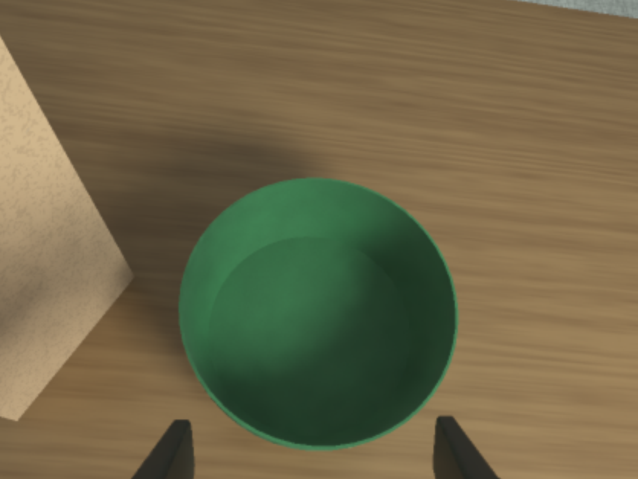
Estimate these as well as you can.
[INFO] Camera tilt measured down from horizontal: 66 deg
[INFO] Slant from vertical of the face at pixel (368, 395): 90 deg
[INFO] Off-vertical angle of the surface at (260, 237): 17 deg
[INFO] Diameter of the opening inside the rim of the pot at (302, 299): 0.108m
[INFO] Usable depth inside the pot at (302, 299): 0.046m
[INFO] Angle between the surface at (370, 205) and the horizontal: 88 deg
